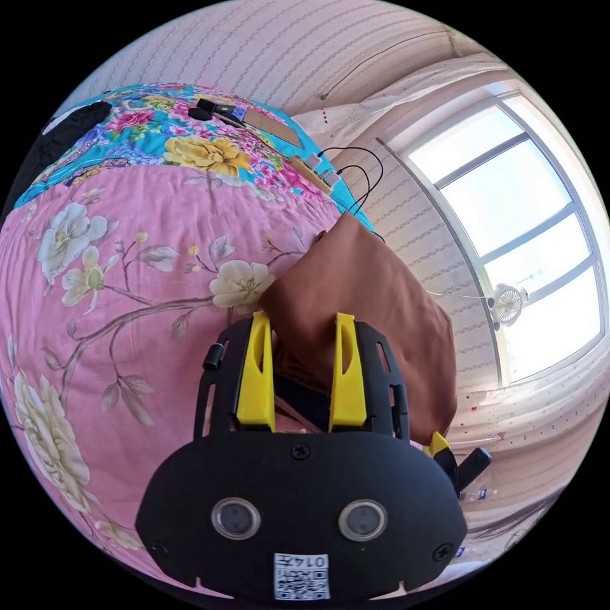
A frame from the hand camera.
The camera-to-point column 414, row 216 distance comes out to 106.0 cm.
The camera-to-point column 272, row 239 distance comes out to 31.7 cm.
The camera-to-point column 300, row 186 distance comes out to 51.0 cm.
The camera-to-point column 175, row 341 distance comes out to 17.1 cm.
